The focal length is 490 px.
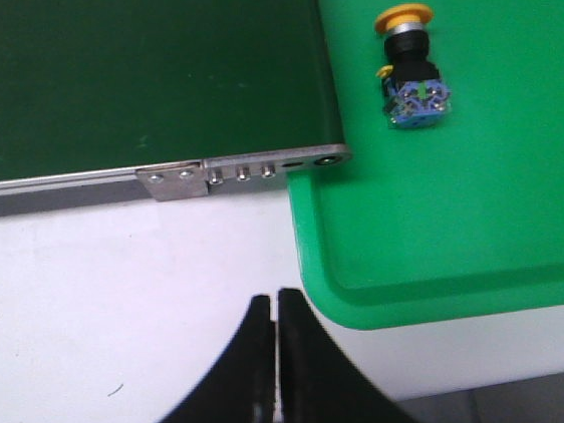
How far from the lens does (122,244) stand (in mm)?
308

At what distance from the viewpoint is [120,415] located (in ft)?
0.942

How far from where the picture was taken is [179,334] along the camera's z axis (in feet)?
0.982

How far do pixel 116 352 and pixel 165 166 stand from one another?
0.119m

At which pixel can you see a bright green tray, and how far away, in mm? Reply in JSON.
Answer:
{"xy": [457, 187], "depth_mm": 334}

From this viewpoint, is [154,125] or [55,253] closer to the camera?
[154,125]

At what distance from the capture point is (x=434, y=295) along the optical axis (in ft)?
0.958

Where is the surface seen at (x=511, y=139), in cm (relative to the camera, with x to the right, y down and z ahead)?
(15.8, -5.0, 34.4)

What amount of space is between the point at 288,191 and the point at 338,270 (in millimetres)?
60

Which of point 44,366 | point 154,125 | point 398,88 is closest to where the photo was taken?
point 154,125

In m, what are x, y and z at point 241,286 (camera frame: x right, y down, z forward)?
(-0.025, 0.047, 0.310)

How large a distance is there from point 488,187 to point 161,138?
0.218 metres

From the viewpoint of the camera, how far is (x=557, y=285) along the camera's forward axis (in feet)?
0.957

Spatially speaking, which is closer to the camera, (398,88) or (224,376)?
(224,376)

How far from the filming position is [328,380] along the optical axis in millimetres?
77

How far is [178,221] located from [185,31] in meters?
0.116

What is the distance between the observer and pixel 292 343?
0.300 feet

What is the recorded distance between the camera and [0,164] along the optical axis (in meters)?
0.246

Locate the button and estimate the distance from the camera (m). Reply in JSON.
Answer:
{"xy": [411, 62], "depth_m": 0.316}
